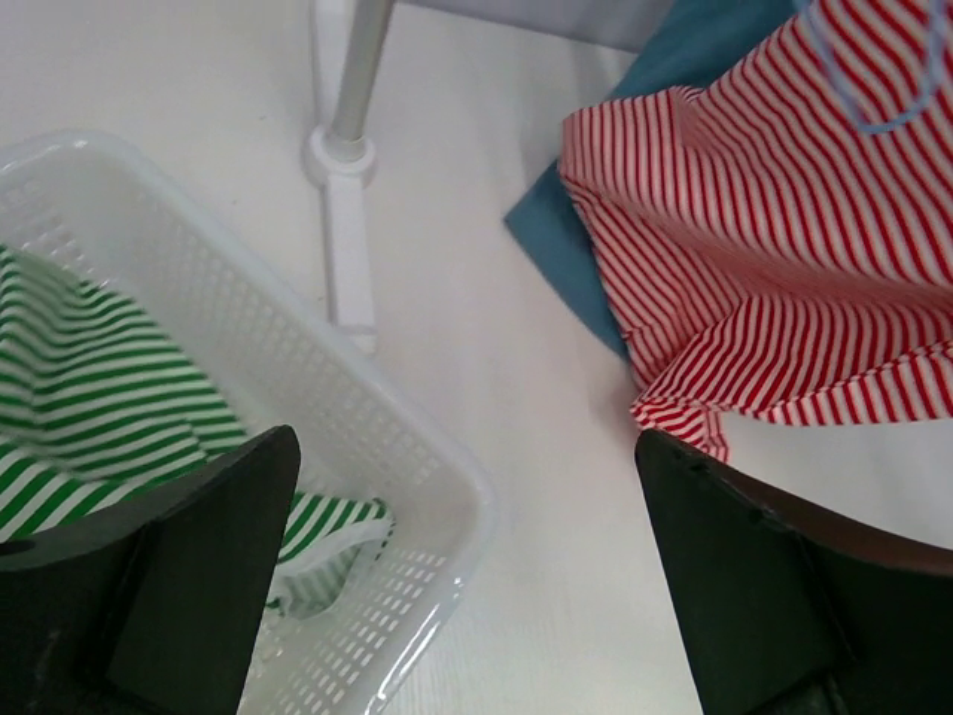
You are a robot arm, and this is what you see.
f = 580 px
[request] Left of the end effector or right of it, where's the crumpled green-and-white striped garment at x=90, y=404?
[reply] It's left for the crumpled green-and-white striped garment at x=90, y=404.
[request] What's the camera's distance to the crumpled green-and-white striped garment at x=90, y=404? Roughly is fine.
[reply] I'd say 0.31 meters.
